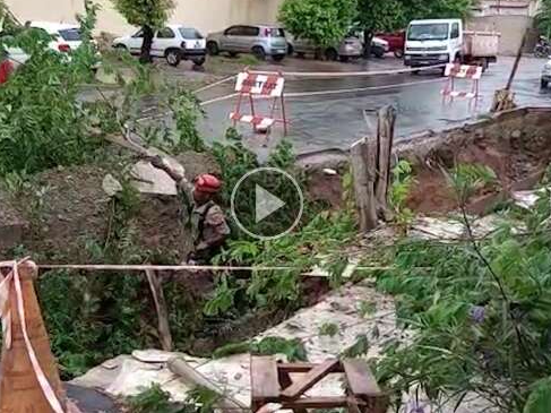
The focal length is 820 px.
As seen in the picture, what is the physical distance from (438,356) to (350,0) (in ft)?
106

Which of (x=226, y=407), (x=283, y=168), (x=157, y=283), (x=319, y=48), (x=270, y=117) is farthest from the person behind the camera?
(x=319, y=48)

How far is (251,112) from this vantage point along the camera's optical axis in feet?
53.8

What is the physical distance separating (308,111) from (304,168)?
8.34 meters

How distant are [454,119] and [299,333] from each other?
44.6 feet

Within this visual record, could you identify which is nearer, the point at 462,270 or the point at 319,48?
the point at 462,270

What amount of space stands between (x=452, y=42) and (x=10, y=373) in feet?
104

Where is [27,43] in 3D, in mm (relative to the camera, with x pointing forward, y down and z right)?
(7748, -1538, -2339)

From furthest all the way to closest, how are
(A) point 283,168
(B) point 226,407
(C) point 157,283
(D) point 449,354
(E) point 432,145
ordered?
(E) point 432,145 > (A) point 283,168 > (C) point 157,283 > (B) point 226,407 > (D) point 449,354

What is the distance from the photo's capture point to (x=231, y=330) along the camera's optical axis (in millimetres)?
7416

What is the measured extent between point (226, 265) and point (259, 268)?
1997 millimetres

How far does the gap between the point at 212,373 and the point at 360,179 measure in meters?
3.06

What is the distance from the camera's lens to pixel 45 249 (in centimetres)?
702

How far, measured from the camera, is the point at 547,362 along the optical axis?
2.84m

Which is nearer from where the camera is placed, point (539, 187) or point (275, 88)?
point (539, 187)

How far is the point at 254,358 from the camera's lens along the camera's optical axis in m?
3.39

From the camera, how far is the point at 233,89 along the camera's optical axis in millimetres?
22360

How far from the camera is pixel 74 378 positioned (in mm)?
5387

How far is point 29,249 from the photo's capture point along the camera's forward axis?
6.94 metres

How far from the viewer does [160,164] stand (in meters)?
8.11

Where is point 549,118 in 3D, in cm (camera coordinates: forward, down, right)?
(1695, -181, 562)

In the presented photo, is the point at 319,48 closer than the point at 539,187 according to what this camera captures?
No

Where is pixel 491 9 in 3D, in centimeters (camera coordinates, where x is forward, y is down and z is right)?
(5773, -1377, 1512)
